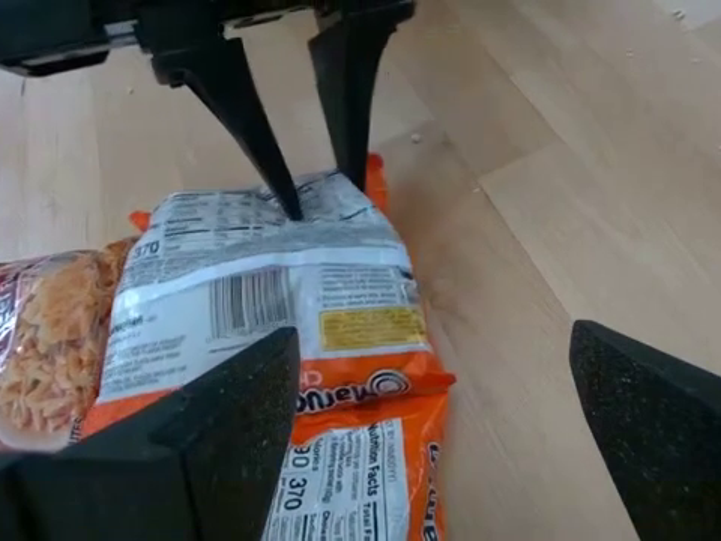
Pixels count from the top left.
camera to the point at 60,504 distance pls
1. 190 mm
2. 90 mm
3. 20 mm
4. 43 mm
4

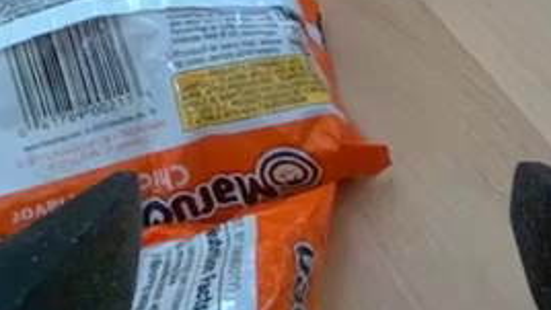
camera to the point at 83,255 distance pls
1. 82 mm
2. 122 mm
1

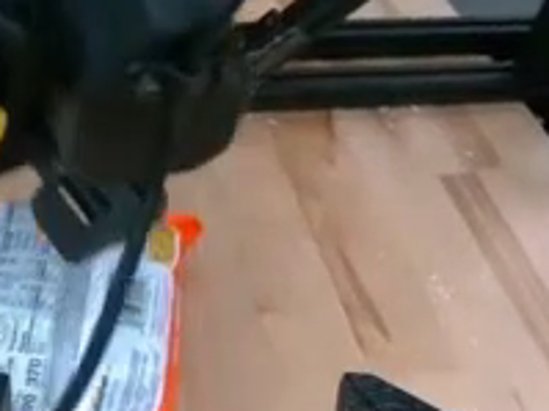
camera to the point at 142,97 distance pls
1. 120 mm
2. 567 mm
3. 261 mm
3

